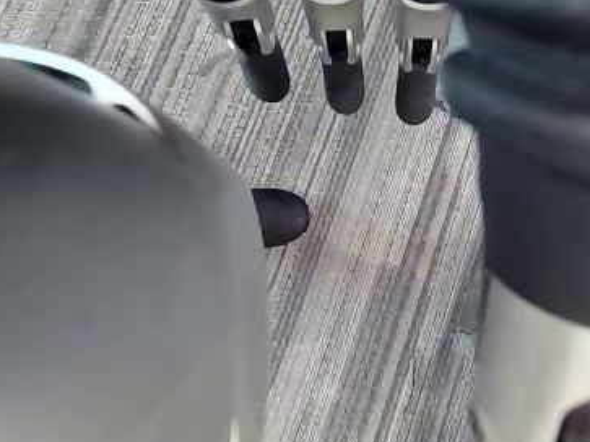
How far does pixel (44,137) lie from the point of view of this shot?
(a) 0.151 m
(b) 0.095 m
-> b
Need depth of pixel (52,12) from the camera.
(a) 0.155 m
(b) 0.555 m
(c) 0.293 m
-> b
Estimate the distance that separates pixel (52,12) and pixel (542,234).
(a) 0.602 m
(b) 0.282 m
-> a
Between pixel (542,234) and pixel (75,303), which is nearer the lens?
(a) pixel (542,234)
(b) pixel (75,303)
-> a
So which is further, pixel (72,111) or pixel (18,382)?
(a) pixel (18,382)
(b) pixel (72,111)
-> b
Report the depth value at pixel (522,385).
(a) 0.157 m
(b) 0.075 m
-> b
